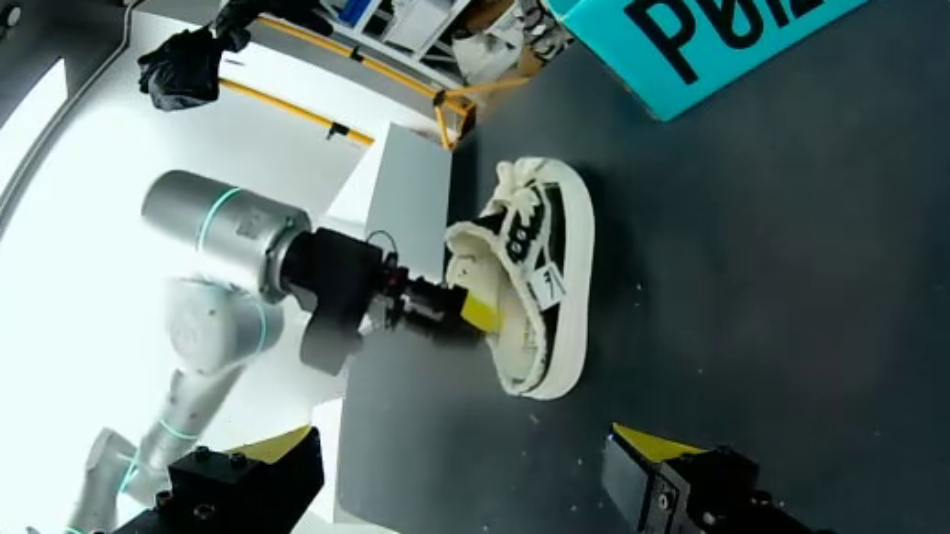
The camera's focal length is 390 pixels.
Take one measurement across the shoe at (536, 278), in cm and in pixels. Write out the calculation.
Actual size ≈ 13.9 cm
Opposite edges: (447, 278), (590, 278)
Apparent size = 590 - 447 = 143 px
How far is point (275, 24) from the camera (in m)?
1.501
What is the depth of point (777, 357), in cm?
19.4
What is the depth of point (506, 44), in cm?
201.6
